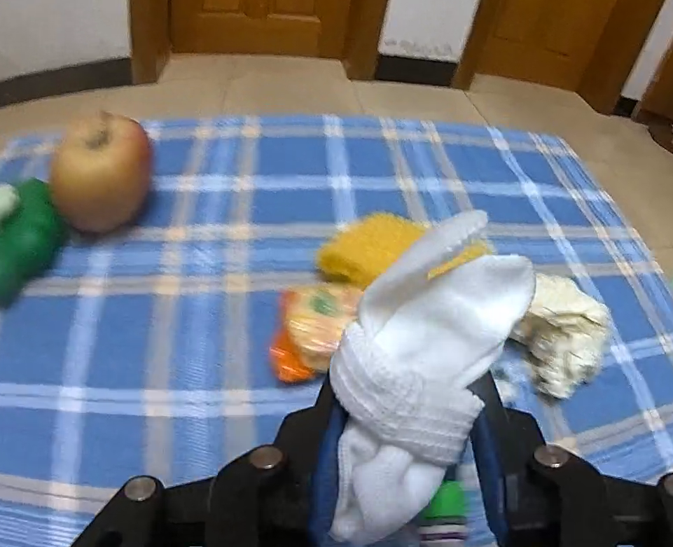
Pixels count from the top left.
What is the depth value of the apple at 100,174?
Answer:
The depth is 20.7 centimetres.
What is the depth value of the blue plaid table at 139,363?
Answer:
The depth is 19.0 centimetres.
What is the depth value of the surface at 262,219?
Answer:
The depth is 26.1 centimetres.
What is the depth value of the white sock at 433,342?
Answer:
The depth is 10.1 centimetres.
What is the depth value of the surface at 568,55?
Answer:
The depth is 180.5 centimetres.
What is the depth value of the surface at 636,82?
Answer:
The depth is 172.1 centimetres.
